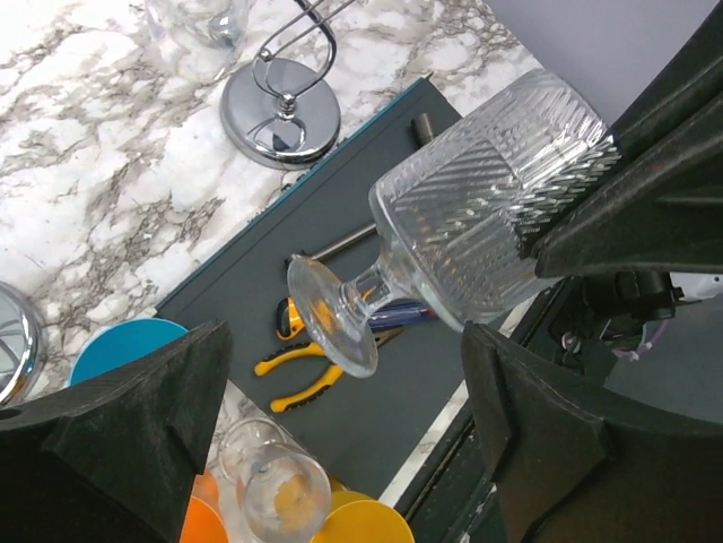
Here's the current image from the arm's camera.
Q: In the actual world, the spot at pixel [334, 249] is how far from the spot at pixel [23, 375] in cm? Reply in plain English.
A: The 3D distance between the spot at pixel [334, 249] and the spot at pixel [23, 375] comes to 30.9 centimeters.
Q: How far away from the viewer does the spot at pixel [450, 71] sit in cm? Reply in plain English.
A: The spot at pixel [450, 71] is at a depth of 66.6 centimeters.
Q: So how far away from us is the spot at pixel [586, 309] in this picture in cm? Reply in plain English.
A: The spot at pixel [586, 309] appears at a camera distance of 62.8 centimeters.
